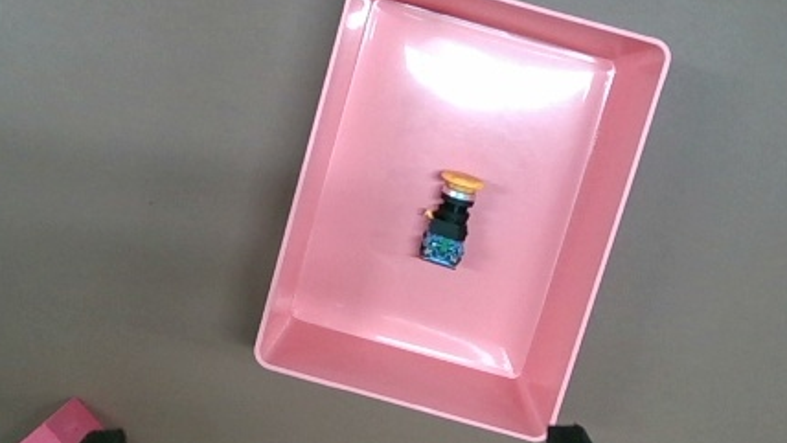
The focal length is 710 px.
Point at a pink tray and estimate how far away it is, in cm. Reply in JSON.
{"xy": [517, 94], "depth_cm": 61.6}
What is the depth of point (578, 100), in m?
0.614
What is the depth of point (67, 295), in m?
0.657
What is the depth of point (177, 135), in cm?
63.5
